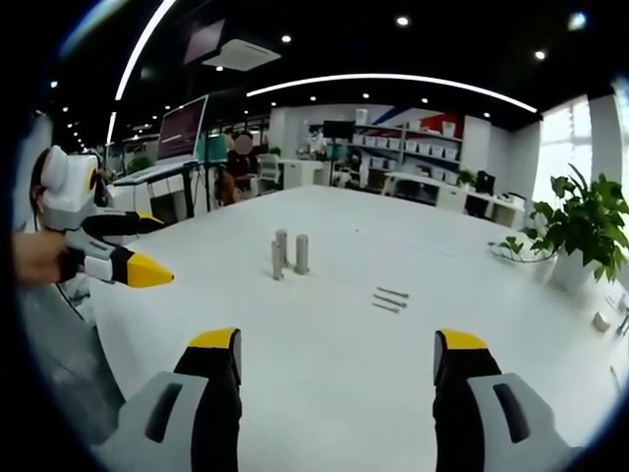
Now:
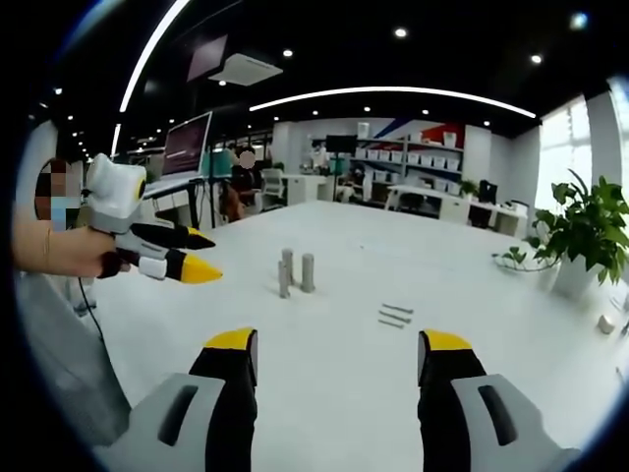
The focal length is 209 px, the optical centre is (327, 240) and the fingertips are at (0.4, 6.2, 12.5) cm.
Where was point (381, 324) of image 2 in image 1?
[376, 308]
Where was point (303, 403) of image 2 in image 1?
[296, 389]
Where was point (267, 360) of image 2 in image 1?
[257, 346]
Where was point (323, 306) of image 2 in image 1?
[318, 288]
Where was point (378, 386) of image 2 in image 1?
[374, 372]
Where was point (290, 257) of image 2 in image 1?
[284, 238]
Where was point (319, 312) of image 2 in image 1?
[313, 294]
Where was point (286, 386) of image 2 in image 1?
[279, 371]
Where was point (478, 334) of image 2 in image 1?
[476, 322]
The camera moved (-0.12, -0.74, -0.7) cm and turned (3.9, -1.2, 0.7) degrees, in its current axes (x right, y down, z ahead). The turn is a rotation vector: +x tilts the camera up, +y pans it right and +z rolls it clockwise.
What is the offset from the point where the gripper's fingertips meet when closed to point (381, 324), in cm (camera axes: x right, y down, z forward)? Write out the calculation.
Same point in image 1: (376, 308)
Lens distortion: small
Without the rotation = (376, 308) rotated by (-3.9, 1.2, -0.7) degrees = (383, 324)
Disparity in x = 383 - 381 = 2 px, too small to triangulate
Depth by eye ≈ 27.9 cm
Right of the camera ≈ 7.8 cm
Down from the camera ≈ 12.3 cm
Offset = (right, down, depth) - fingertips = (7.8, 12.3, 27.9) - (0.4, 6.2, 12.5) = (7.4, 6.1, 15.4) cm
Between the fingers? no
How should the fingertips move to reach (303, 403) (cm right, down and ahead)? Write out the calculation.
Same point in image 1: (296, 389)
Lens distortion: too large to triangulate
Depth by eye ≈ 15.8 cm
Right of the camera ≈ -2.4 cm
Down from the camera ≈ 16.2 cm
Offset = (right, down, depth) - fingertips = (-2.4, 16.2, 15.8) - (0.4, 6.2, 12.5) = (-2.8, 10.0, 3.3) cm
Between the fingers? no
